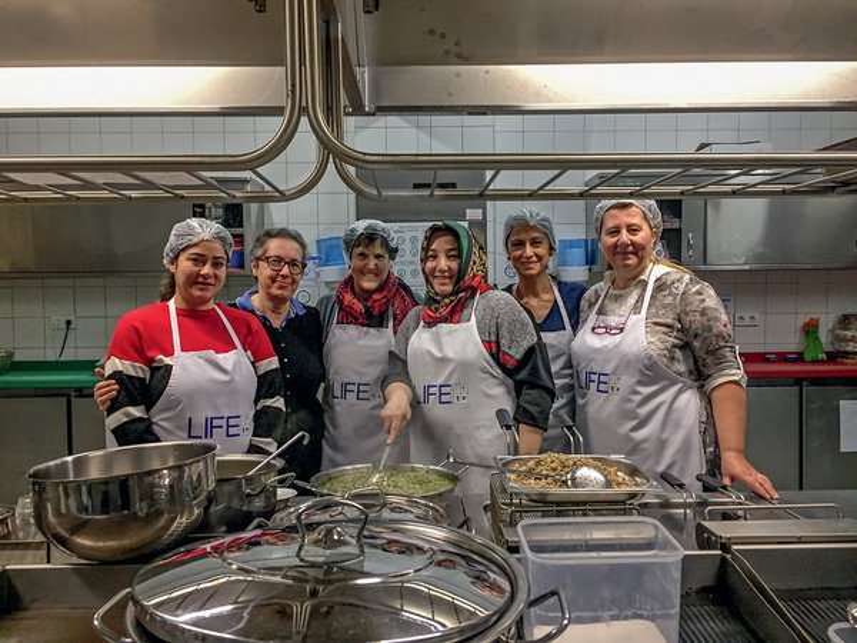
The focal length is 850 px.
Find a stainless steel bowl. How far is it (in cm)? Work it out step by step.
Pixel: (123, 499)
Edges: (33, 516), (216, 479)
Size in pixels = √((216 - 33)² + (516 - 479)²) = 187 px
True size ≈ 41.0 cm
Depth = focal length × true size / size in pixels = 850 × 41.0 / 187 = 186.4 cm
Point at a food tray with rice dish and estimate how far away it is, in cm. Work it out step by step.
Pixel: (562, 467)
Edges: (500, 470), (659, 485)
Size in pixels = √((659 - 500)² + (485 - 470)²) = 160 px
True size ≈ 43.7 cm
Depth = focal length × true size / size in pixels = 850 × 43.7 / 160 = 232.2 cm
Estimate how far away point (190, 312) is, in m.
3.65
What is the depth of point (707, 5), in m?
2.08
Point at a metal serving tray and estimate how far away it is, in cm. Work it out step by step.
Pixel: (580, 493)
Edges: (503, 480), (660, 486)
Size in pixels = √((660 - 503)² + (486 - 480)²) = 157 px
True size ≈ 40.3 cm
Depth = focal length × true size / size in pixels = 850 × 40.3 / 157 = 218.2 cm
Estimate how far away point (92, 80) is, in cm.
233.6
